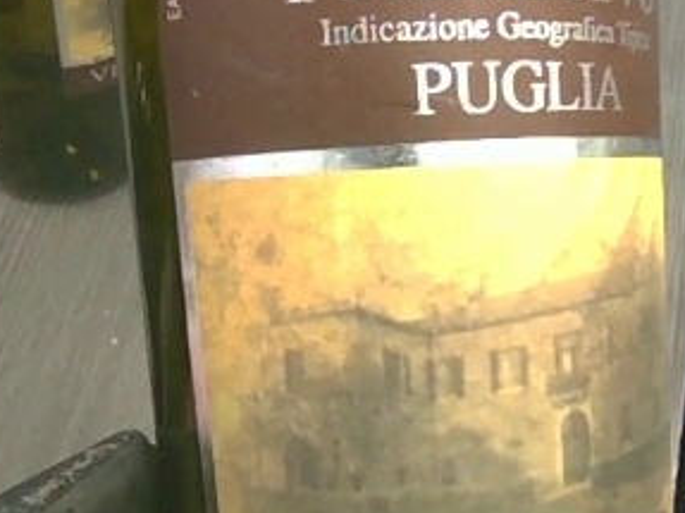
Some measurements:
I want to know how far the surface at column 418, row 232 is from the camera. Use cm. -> About 10.9 centimetres.
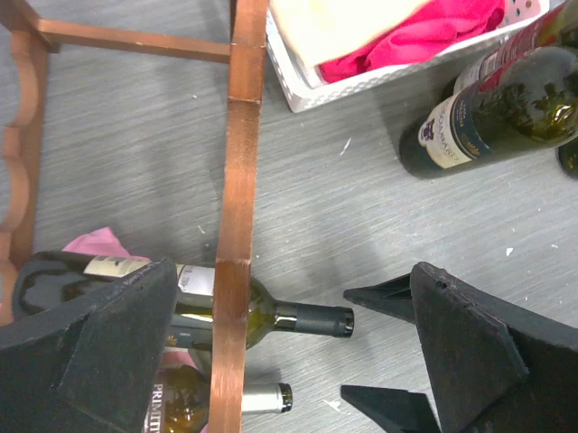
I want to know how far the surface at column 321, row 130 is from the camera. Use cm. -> About 44.7 centimetres.
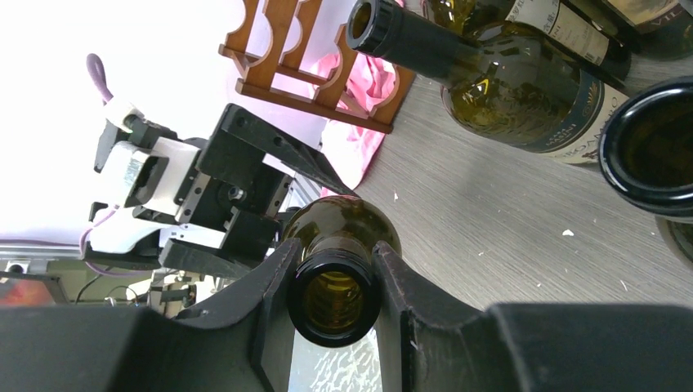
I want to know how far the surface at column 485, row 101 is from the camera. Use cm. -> About 21.7 centimetres.
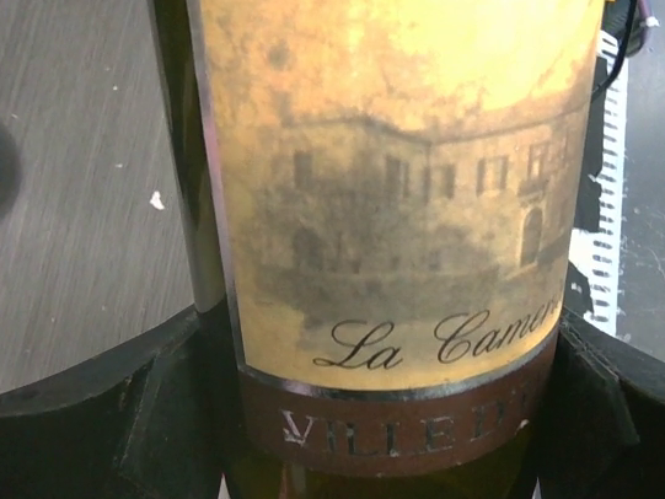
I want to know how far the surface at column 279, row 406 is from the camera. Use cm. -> About 8.5 centimetres.
